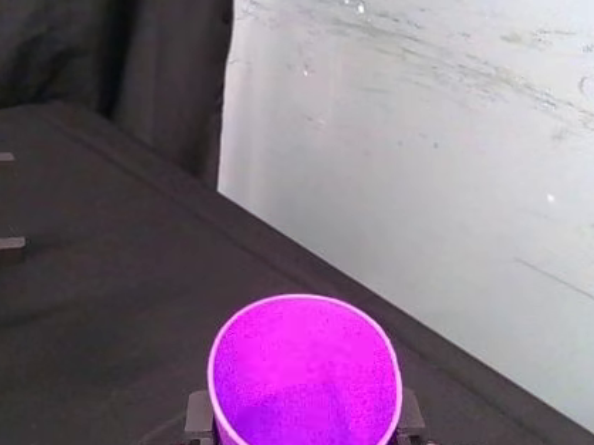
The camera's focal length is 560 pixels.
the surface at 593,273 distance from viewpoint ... 0.627 m
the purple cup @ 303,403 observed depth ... 0.193 m
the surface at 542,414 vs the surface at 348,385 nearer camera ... The surface at 348,385
